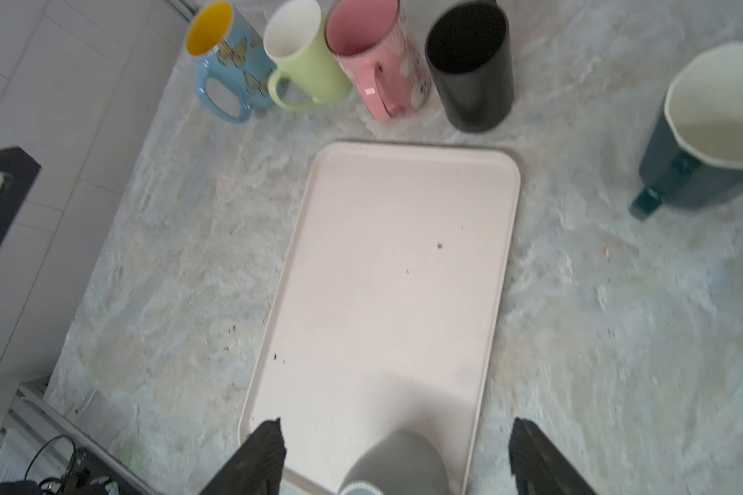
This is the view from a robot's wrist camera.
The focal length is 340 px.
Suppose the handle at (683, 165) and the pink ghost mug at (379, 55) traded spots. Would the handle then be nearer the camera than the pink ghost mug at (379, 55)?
no
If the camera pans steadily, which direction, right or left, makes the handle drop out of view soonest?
left
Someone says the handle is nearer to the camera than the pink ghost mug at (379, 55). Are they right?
yes
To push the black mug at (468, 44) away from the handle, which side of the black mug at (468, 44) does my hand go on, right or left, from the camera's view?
right
